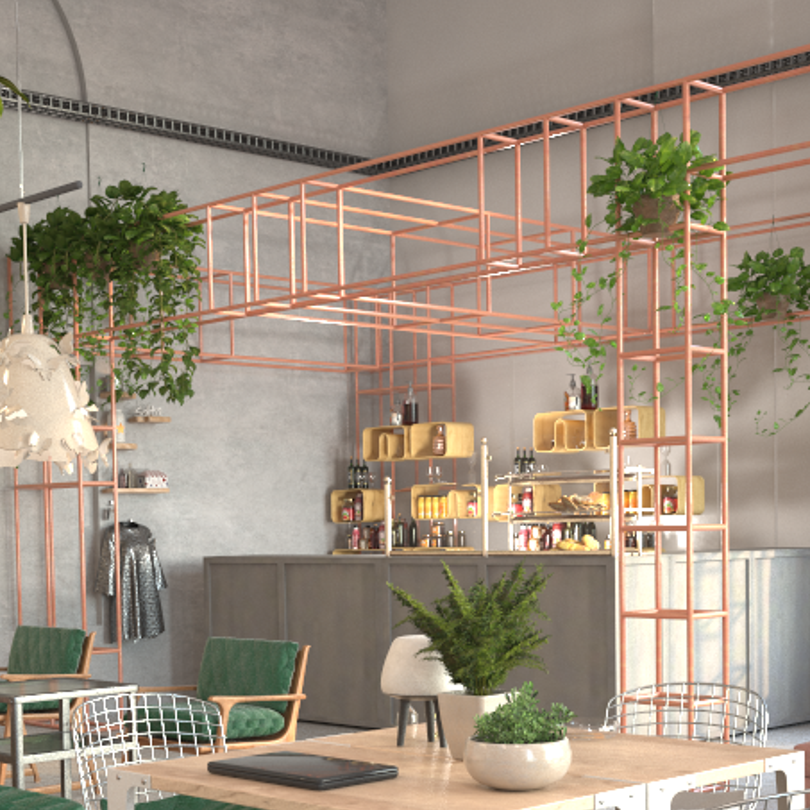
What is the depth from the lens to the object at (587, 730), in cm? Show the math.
Edges: (564, 736), (620, 732)
True size across the view ~ 16.0 cm
Size in the image = sqrt((620 - 564)**2 + (736 - 732)**2) = 56 px
Focal length ~ 1590 px
Distance = focal length * true size / size in the image = 1590 * 16.0 / 56 = 454.3 cm
